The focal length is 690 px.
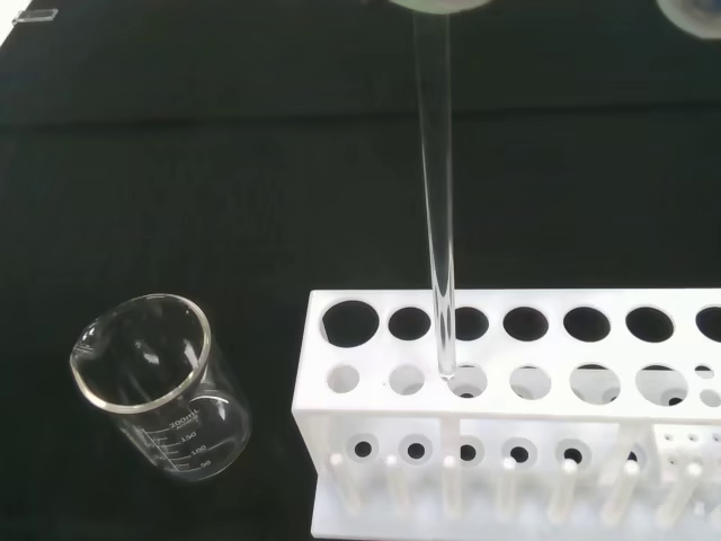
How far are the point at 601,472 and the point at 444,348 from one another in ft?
0.395

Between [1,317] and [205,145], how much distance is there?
0.680 ft

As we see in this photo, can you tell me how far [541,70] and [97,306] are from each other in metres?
0.410

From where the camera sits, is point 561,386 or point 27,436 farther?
point 27,436

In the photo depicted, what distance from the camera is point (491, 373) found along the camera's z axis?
325 millimetres

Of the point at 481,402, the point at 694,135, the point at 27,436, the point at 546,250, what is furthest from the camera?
the point at 694,135

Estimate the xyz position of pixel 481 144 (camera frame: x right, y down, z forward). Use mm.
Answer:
(94, -101, 550)

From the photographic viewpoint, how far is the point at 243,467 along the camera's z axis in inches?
15.92

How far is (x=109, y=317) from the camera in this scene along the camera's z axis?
36.5cm

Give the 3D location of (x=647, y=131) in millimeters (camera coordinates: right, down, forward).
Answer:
(220, -109, 538)

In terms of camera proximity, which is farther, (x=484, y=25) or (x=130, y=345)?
(x=484, y=25)

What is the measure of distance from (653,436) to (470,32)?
416 millimetres

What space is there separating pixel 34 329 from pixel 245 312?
149mm

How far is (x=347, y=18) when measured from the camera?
0.681m

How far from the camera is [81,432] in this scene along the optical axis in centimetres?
43.0

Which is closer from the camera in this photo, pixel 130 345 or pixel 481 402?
pixel 481 402

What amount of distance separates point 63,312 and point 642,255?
0.402 m

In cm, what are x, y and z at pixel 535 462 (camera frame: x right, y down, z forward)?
(9.5, 10.6, 38.3)

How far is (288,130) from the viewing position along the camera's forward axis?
587mm

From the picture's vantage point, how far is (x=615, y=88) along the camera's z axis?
573mm

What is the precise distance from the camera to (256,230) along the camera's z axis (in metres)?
0.519

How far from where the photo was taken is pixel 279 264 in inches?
19.52

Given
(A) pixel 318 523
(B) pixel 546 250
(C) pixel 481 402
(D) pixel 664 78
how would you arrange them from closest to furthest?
(C) pixel 481 402
(A) pixel 318 523
(B) pixel 546 250
(D) pixel 664 78
